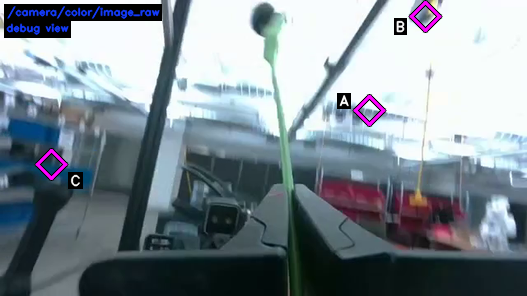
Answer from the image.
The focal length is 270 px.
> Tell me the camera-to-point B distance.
8.0 ft
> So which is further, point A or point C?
point A
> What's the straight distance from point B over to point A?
6.6 ft
